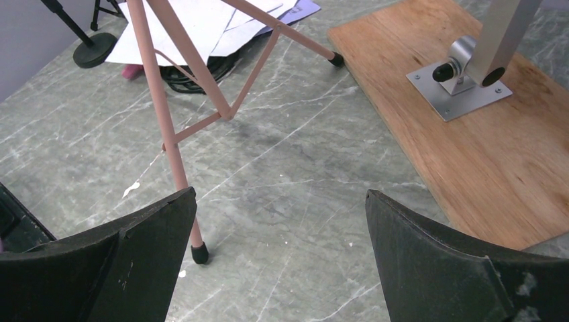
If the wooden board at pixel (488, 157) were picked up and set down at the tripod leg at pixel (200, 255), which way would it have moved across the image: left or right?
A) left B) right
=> A
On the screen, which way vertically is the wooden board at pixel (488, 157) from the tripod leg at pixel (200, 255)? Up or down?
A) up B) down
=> A
